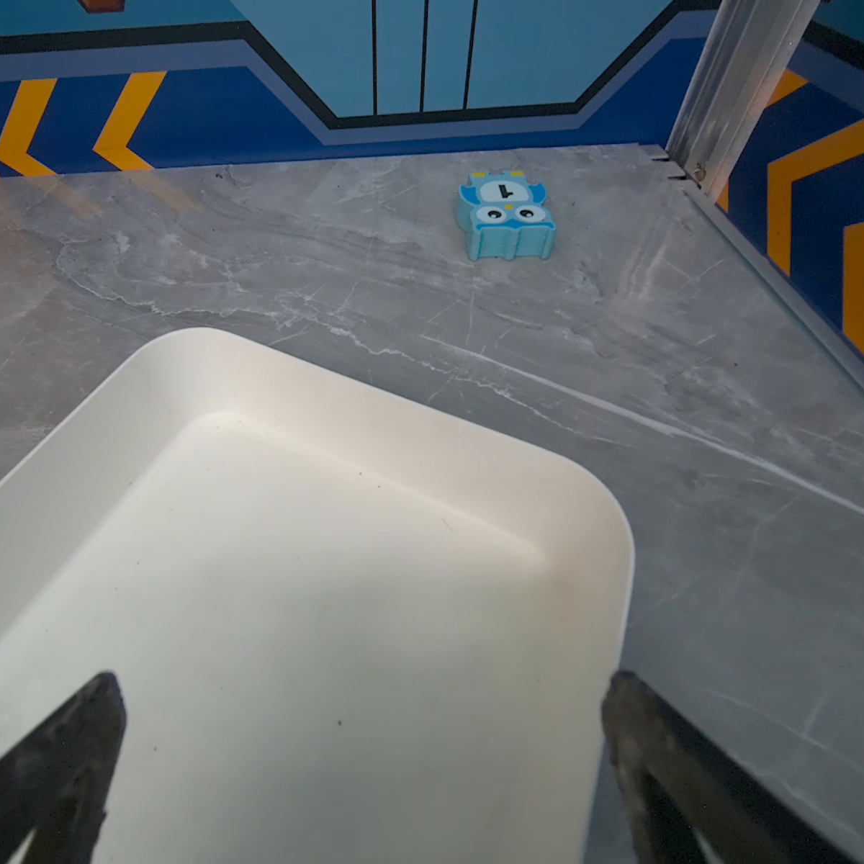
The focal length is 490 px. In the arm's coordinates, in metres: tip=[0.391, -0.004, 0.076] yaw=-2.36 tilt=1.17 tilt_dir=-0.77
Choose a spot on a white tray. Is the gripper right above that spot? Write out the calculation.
White tray: at (342, 580)
Going straight down, the gripper lands at: (373, 755)
Offset right in the image ≈ -0.011 m
Offset up in the image ≈ 0.052 m
Image right, in the arm's axes = (cos(yaw), sin(yaw)) = (cos(-2.36), sin(-2.36)) = (-0.710, -0.704)
Image up, in the arm's axes = (-sin(yaw), cos(yaw)) = (0.704, -0.710)
Move = offset right · image right + offset up · image up = -0.011 · (-0.710, -0.704) + 0.052 · (0.704, -0.710) = (0.044, -0.029) m
New position = tip + move = (0.391, -0.004) + (0.044, -0.029) = (0.435, -0.033) m
Distance to move = √(0.044² + (-0.029)²) = 0.053 m
Lined up (within 0.02 m)? 0.053 ≥ 0.02, so no
